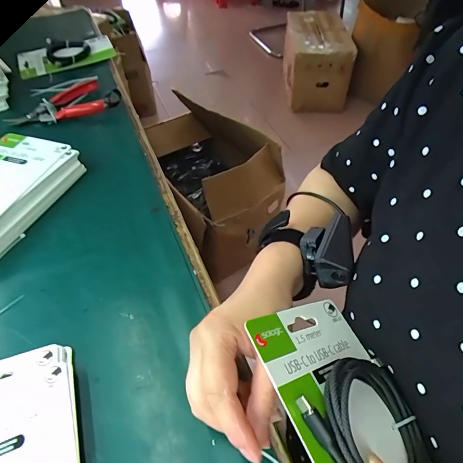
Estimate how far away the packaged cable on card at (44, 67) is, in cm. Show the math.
Endpoints: (18, 67), (113, 46)
Physical size ≈ 18.3 cm
Apparent size = √((113 − 18)² + (67 − 46)²) = 97 px
Focal length ≈ 350 px
Distance from the camera = focal length × physical size / apparent size = 350 × 18.3 / 97 = 66.0 cm
